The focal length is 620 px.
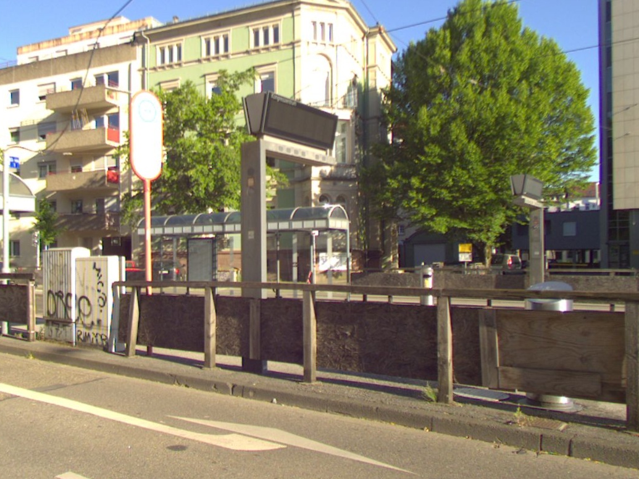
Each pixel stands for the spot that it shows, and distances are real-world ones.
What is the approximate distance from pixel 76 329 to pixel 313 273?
12.3 m

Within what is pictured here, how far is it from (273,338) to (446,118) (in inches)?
1022

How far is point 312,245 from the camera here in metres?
20.6

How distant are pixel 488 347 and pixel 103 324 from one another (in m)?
5.21

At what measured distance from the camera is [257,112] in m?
7.21

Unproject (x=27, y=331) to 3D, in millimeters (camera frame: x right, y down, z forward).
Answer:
(-5530, 1701, 10954)

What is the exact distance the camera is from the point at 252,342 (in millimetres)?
6956

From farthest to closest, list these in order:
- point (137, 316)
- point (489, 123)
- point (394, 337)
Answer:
point (489, 123) → point (137, 316) → point (394, 337)

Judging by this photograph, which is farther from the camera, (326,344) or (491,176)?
(491,176)

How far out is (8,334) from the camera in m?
9.88

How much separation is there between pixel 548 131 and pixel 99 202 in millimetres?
27543

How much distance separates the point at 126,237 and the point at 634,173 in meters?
29.7

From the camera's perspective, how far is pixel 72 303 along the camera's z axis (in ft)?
28.5

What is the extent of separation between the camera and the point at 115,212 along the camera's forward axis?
131ft

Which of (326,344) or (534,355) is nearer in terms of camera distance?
(534,355)

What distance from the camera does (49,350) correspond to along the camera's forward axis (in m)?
8.40

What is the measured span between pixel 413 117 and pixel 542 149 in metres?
7.21

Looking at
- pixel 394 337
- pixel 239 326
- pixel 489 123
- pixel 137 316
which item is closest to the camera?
pixel 394 337

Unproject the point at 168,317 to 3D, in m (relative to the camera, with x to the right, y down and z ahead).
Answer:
(-1.93, 0.97, 7.69)

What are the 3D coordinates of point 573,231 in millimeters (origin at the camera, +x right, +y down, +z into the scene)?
(25844, -755, 69896)

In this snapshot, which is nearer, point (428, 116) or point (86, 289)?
point (86, 289)

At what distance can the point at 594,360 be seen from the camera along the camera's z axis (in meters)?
5.21

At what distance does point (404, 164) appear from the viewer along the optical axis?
32.3 meters
